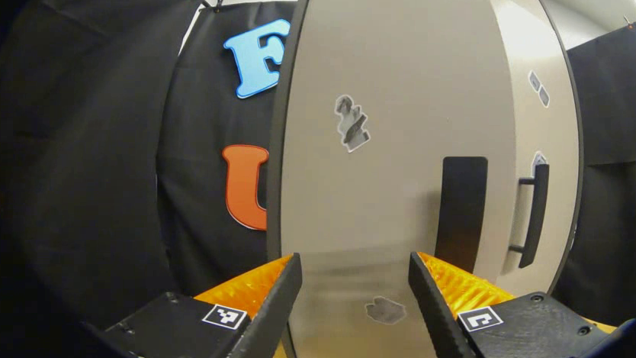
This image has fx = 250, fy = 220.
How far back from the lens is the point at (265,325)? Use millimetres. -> around 85 mm
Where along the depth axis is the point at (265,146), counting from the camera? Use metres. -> around 0.83 m
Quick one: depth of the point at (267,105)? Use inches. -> around 33 in
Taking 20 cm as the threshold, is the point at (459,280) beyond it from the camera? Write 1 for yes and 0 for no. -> 0
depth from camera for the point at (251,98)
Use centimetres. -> around 82 cm
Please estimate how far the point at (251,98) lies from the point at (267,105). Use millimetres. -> around 71 mm
